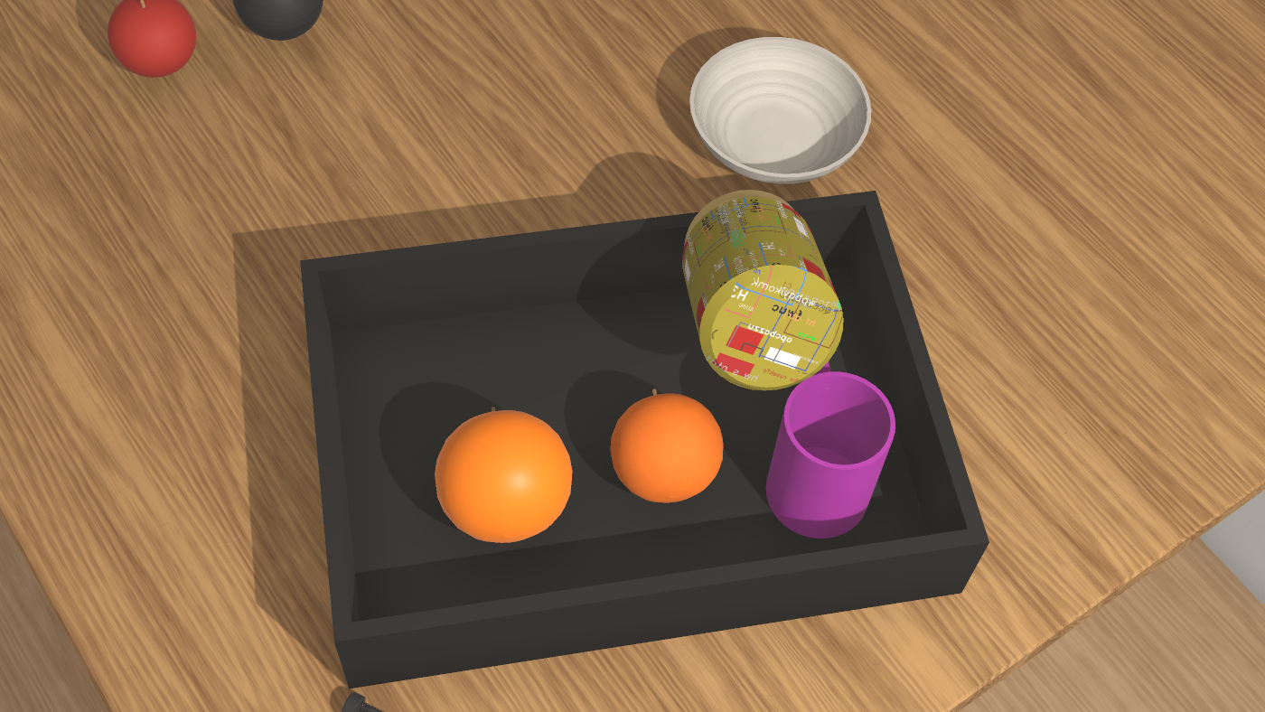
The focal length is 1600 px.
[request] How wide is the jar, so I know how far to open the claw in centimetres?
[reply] Roughly 8.2 cm.
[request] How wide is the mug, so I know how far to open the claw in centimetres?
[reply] Roughly 6.4 cm.
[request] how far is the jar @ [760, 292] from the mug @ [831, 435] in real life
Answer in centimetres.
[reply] About 14.5 cm apart.
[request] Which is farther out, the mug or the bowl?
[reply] It would be the bowl.
